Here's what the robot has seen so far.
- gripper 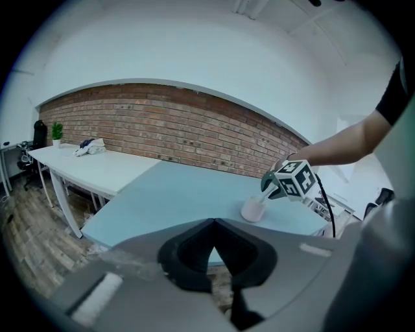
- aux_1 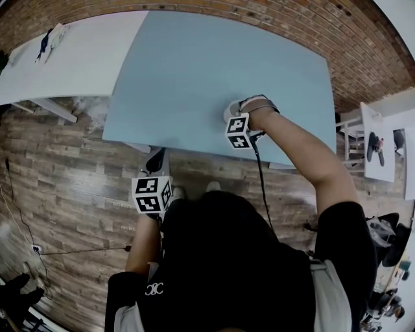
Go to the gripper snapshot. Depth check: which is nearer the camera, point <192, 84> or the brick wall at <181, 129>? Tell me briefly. Point <192, 84>, it seems.
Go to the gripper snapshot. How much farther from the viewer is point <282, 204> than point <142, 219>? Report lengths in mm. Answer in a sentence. Depth difference is 280 mm.
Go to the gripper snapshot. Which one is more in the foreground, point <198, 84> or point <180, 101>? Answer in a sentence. That's point <198, 84>.
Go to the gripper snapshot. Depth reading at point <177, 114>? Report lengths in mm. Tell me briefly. Depth: 736 mm.
